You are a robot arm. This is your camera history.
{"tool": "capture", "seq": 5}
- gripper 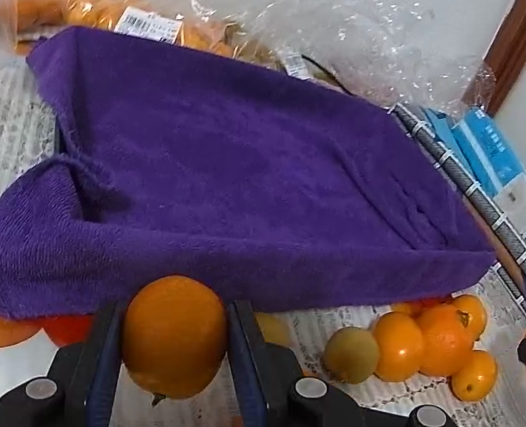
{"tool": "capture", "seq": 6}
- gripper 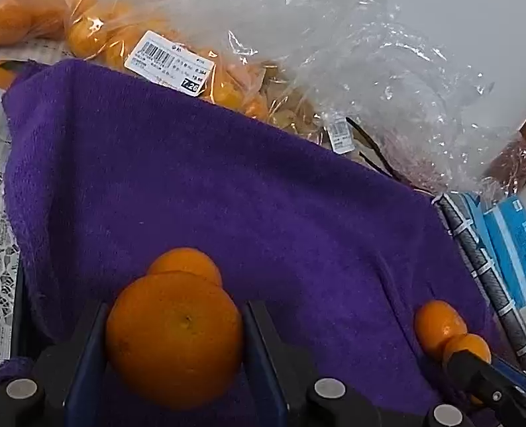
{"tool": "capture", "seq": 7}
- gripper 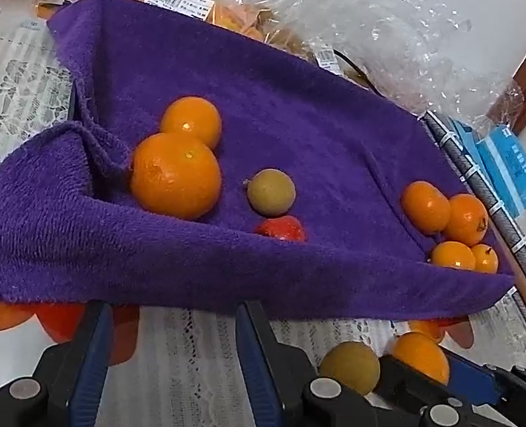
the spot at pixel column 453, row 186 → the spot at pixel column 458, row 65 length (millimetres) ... 351
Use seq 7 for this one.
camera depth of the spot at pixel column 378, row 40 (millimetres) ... 464
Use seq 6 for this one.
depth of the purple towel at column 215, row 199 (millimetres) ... 233
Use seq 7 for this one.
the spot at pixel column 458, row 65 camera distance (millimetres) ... 588
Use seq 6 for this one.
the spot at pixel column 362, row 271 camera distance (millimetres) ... 276
